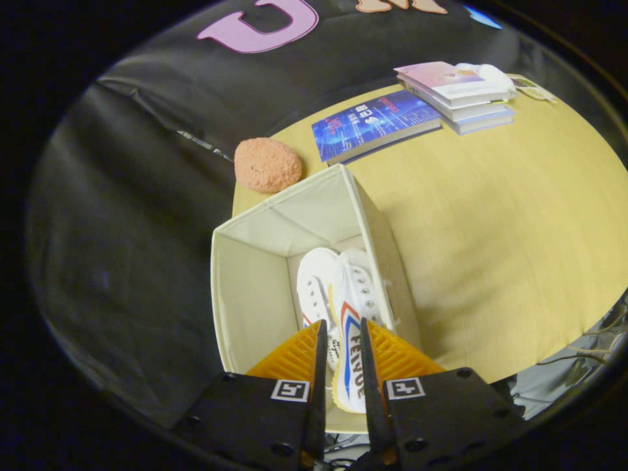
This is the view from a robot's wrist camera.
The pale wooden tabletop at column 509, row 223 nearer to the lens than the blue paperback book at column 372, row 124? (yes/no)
yes

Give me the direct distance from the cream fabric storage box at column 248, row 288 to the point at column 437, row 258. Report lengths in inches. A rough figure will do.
11

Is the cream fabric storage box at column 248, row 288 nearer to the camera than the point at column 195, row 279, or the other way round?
cream fabric storage box at column 248, row 288

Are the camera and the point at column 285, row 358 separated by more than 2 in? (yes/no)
yes

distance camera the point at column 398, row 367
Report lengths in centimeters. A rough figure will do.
8

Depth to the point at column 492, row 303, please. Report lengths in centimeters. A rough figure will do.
21

